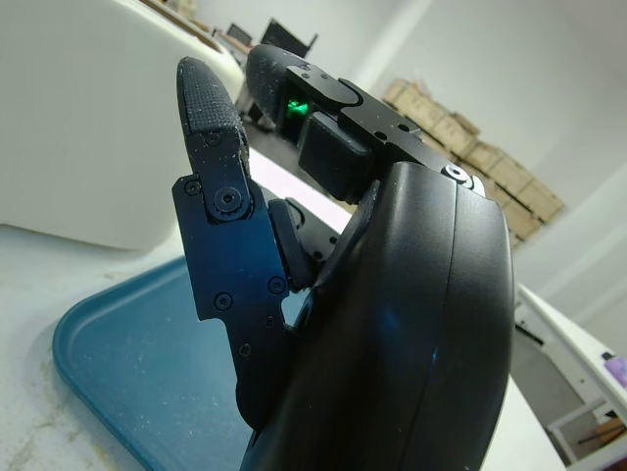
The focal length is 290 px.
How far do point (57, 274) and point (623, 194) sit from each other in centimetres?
361.3

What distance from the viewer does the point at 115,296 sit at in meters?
0.21

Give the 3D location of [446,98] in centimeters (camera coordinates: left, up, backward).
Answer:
(-121.2, 111.4, -248.5)

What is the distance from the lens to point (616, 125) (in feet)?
7.75

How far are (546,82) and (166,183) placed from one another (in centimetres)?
318.8

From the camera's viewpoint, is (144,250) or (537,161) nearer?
(144,250)

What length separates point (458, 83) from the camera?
7.981 ft

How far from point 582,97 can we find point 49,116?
11.232 ft

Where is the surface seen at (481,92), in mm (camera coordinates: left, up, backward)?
(-1483, 1143, -2431)

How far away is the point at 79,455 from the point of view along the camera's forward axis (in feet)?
0.47

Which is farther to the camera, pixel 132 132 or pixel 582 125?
pixel 582 125

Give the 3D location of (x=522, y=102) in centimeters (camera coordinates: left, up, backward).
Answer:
(-182.3, 106.0, -241.6)

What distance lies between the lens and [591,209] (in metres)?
2.49

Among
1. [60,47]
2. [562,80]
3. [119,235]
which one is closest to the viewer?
[60,47]

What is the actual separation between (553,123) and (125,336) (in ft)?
10.83

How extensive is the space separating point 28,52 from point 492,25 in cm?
305.5

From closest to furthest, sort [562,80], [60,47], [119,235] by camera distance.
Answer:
[60,47]
[119,235]
[562,80]

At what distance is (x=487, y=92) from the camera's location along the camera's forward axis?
2.43m

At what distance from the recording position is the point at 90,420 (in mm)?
158

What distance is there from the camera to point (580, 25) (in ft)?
7.12

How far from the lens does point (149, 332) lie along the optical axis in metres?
0.20

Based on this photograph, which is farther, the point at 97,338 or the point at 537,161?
the point at 537,161

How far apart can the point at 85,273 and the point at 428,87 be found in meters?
2.85
